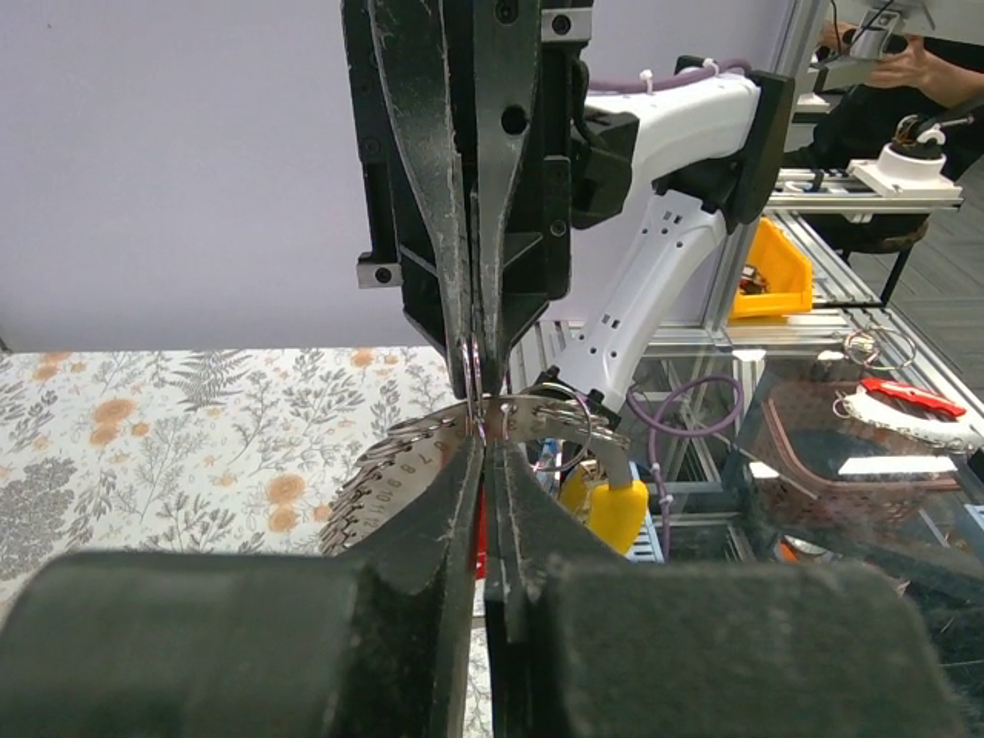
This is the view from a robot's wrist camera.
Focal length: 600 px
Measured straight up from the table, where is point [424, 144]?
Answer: 441 mm.
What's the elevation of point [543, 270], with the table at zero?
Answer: 392 mm.
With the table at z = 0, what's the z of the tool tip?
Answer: 390 mm.
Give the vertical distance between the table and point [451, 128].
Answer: 444 mm.
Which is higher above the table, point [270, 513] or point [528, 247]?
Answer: Point [528, 247].
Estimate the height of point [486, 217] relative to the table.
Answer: 429 mm.
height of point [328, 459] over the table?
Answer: 0 mm.
